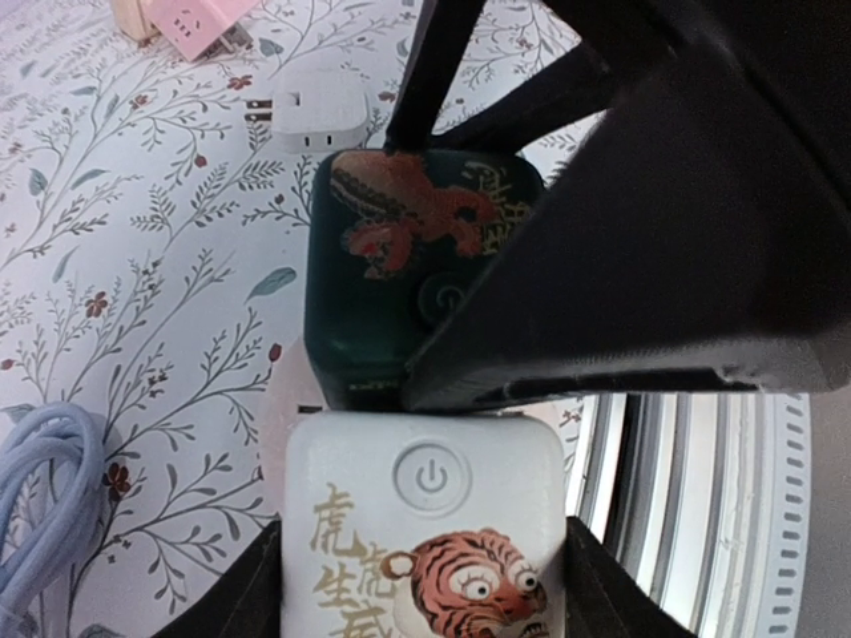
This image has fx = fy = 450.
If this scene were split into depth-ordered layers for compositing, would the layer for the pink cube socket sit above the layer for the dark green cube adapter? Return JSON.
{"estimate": "no"}
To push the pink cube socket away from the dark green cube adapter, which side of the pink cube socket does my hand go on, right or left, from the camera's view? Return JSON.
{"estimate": "right"}
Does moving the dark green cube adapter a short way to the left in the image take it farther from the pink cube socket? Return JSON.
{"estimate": "no"}
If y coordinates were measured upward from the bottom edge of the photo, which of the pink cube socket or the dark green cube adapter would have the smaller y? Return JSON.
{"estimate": "the dark green cube adapter"}
